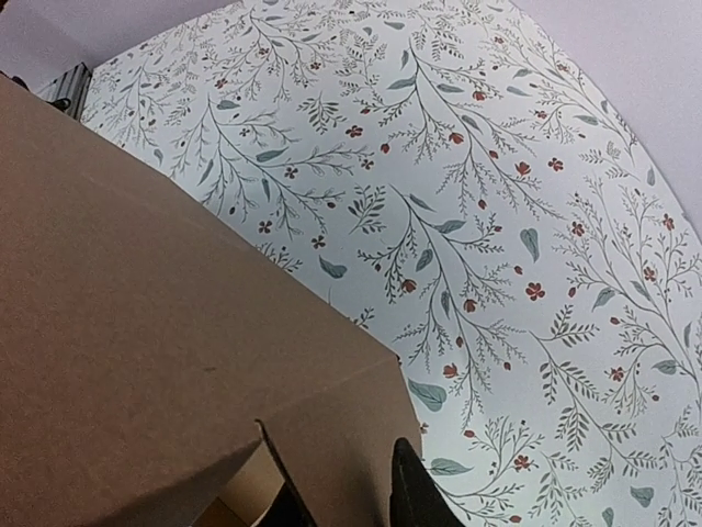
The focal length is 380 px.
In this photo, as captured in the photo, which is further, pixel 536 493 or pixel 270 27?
pixel 270 27

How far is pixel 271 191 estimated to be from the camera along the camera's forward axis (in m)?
0.356

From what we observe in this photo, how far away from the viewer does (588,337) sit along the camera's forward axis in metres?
0.272

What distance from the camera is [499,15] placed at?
441mm

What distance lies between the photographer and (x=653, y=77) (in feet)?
0.925

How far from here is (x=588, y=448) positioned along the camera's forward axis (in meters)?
0.238

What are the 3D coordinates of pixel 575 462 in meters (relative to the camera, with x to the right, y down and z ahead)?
(0.180, 0.163, 0.235)

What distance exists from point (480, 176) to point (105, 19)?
0.674 meters

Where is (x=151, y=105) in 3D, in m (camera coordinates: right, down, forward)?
(-0.278, -0.214, 0.436)

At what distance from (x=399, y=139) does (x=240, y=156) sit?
0.168m

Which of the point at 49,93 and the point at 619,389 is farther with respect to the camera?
the point at 49,93

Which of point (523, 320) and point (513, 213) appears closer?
point (523, 320)

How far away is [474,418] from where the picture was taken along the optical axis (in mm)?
261

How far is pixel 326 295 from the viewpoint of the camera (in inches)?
12.24

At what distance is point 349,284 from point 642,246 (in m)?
0.292

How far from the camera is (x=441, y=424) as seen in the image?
26.3cm

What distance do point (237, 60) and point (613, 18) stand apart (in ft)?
1.588

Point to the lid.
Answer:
(165,318)
